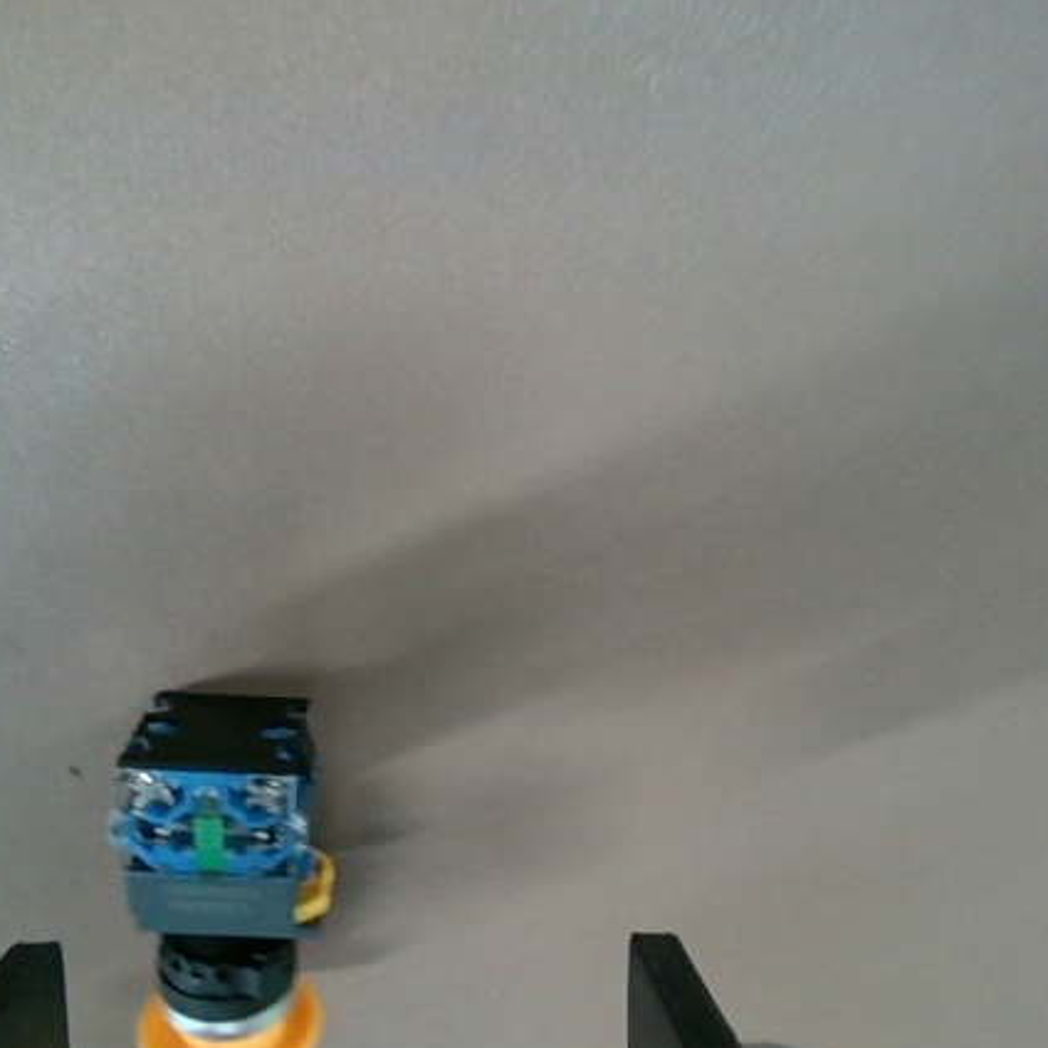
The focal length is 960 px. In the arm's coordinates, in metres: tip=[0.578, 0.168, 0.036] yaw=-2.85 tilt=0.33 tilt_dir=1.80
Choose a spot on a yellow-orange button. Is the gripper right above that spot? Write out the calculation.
Yellow-orange button: pixel (218, 886)
Spot straight below the gripper: (369, 797)
Gap right in the image ≈ -0.027 m
Gap up in the image ≈ -0.001 m
Image right, in the arm's axes = (cos(yaw), sin(yaw)) = (cos(-2.85), sin(-2.85)) = (-0.958, -0.287)
Image up, in the arm's axes = (-sin(yaw), cos(yaw)) = (0.287, -0.958)
Move = gap right × image right + gap up × image up = -0.027 × (-0.958, -0.287) + (-0.001) × (0.287, -0.958) = (0.026, 0.009) m
New position = tip + move = (0.578, 0.168) + (0.026, 0.009) = (0.604, 0.177) m
Distance to move = √(0.026² + 0.009²) = 0.028 m
Lined up (within 0.02 m)? 0.028 ≥ 0.02, so no
